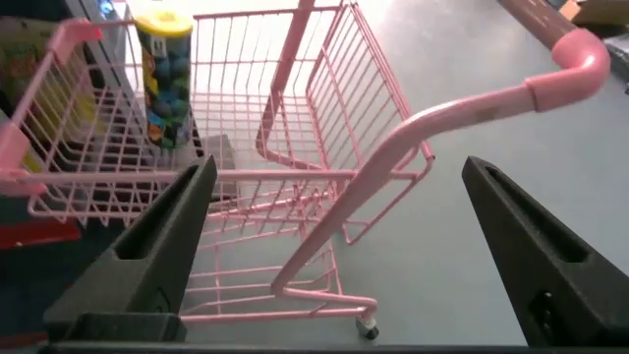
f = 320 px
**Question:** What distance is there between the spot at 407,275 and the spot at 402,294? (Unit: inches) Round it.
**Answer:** Looks like 3in.

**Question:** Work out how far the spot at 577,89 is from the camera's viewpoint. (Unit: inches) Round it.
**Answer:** About 10in from the camera.

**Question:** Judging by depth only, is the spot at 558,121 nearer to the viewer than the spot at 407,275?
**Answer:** Nope.

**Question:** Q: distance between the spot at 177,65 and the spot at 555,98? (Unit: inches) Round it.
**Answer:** Roughly 16in in a straight line.

